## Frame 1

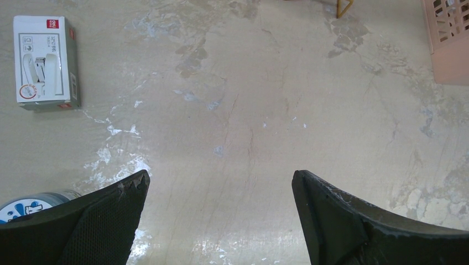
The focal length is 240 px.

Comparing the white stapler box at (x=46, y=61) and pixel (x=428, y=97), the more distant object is pixel (x=428, y=97).
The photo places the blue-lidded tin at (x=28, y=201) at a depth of 23.0 centimeters.
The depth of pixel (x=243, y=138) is 36.7 centimeters.
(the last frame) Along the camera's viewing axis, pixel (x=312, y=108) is 40.6 centimeters out.
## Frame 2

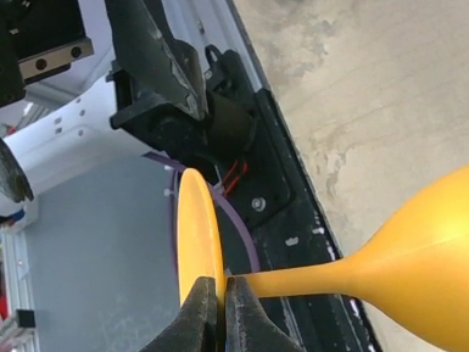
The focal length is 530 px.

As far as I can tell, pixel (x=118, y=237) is 66.6 centimeters from the camera.
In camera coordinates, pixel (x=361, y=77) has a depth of 46.8 centimeters.
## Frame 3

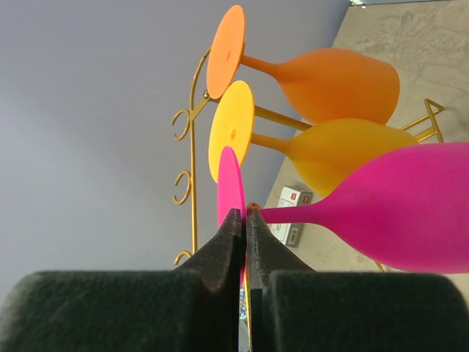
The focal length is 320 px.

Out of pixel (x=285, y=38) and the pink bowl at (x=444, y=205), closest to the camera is the pink bowl at (x=444, y=205).
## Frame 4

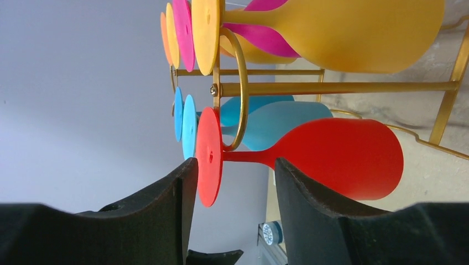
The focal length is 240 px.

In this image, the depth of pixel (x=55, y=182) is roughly 63.7 centimeters.
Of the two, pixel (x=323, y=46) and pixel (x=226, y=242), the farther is pixel (x=226, y=242).
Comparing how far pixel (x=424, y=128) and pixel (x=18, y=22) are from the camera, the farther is pixel (x=18, y=22).
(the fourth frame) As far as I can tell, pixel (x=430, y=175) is 34.5 centimeters from the camera.
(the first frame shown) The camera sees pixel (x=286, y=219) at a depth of 36.7 centimeters.
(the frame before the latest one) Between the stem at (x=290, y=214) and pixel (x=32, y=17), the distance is 51.5 centimeters.
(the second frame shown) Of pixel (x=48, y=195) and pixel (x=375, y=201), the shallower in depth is pixel (x=375, y=201).
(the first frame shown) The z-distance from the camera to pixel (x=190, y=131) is 34.8 centimeters.
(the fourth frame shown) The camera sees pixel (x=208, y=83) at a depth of 71.1 centimeters.
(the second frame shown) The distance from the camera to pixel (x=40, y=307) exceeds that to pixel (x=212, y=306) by 65.7 centimeters.
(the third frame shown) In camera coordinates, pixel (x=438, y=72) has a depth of 45.2 centimeters.
